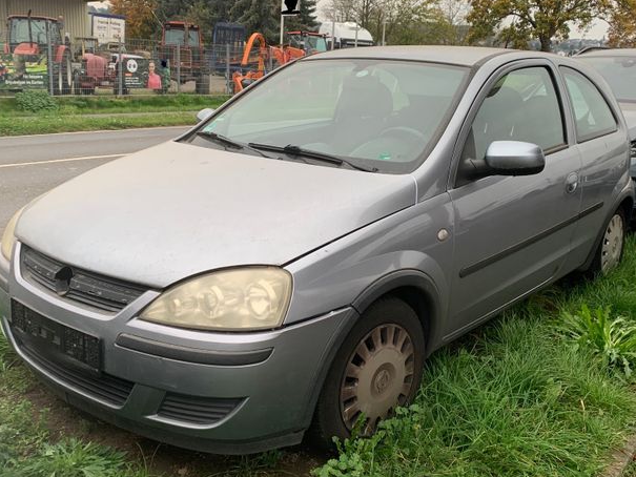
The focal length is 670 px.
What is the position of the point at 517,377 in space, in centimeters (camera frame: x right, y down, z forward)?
(93, 65, 315)

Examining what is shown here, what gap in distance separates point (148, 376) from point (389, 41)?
158 ft

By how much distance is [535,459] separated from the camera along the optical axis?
104 inches

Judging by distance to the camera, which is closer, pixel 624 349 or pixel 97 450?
pixel 97 450

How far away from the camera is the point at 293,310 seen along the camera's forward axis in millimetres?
2223

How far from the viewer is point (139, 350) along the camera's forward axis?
220 cm

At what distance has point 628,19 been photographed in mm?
27486

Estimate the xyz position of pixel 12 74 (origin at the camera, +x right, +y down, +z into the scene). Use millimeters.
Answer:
(-8159, -4387, 18029)

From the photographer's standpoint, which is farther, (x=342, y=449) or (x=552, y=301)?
(x=552, y=301)

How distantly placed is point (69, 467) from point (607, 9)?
95.5 ft

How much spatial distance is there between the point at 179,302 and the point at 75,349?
0.44m

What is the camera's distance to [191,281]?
222cm

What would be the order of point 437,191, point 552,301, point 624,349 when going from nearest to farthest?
1. point 437,191
2. point 624,349
3. point 552,301

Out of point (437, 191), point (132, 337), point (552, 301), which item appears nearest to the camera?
point (132, 337)

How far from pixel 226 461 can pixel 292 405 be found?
492 millimetres

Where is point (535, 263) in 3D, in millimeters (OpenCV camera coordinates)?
(1167, 133, 3619)

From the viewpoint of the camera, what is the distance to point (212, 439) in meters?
2.26

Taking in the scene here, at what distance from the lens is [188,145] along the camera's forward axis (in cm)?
352

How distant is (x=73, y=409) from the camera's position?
9.37ft

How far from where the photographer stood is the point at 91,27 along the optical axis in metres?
38.6

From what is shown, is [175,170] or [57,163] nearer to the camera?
[175,170]

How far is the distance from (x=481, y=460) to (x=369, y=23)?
46797 millimetres

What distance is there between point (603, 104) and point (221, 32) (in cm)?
3340
